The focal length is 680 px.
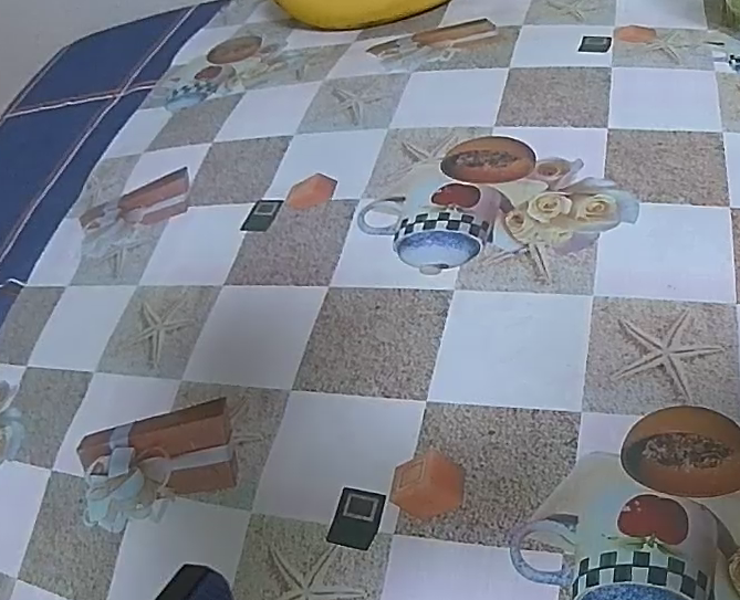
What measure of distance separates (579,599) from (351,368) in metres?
0.15

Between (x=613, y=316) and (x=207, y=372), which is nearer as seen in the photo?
(x=613, y=316)

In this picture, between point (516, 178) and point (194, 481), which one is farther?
point (516, 178)

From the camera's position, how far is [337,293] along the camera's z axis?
1.132 feet

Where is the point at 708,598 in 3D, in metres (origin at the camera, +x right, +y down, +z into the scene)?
(0.117, 0.105, 0.201)

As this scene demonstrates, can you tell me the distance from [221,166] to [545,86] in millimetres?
217

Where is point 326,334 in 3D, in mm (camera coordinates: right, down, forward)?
(-21, 16, 331)

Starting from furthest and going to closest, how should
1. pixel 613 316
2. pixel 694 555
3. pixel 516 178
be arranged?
pixel 516 178 → pixel 613 316 → pixel 694 555

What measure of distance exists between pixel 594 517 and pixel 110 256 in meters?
0.34

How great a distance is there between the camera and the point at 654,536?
221 millimetres

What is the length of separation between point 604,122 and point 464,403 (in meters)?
0.20

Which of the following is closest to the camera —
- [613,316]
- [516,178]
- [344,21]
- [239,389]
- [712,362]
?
[712,362]

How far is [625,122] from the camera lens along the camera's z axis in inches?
14.36

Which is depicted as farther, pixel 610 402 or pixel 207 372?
pixel 207 372

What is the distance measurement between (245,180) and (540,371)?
23.8 cm

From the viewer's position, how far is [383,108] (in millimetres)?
432

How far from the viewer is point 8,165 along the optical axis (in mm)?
586

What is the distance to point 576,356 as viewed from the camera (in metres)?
0.28

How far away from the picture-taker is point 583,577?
0.22 m

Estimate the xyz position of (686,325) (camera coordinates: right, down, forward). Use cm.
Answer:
(13.7, 1.0, 27.4)

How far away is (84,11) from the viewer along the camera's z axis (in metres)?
0.71

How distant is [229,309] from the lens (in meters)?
0.36

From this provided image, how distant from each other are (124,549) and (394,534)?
0.13 metres
